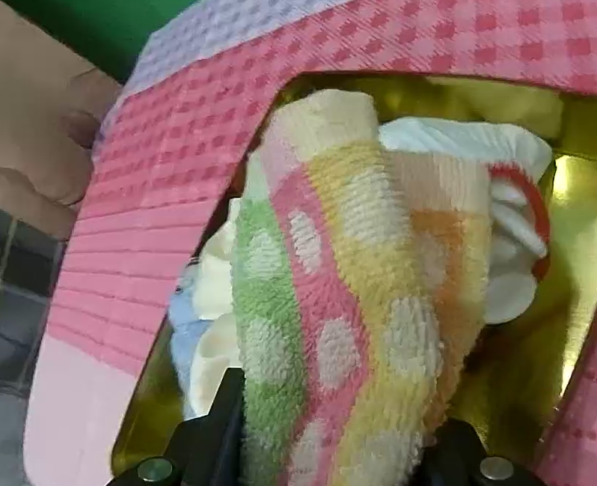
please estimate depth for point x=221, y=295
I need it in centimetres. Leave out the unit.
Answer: 17.7
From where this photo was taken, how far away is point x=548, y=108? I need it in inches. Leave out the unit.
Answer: 5.5
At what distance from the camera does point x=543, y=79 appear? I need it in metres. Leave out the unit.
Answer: 0.191
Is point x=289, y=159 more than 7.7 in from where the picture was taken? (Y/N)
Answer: N
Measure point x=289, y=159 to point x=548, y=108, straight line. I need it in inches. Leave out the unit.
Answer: 3.9
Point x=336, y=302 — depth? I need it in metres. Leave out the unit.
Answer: 0.090
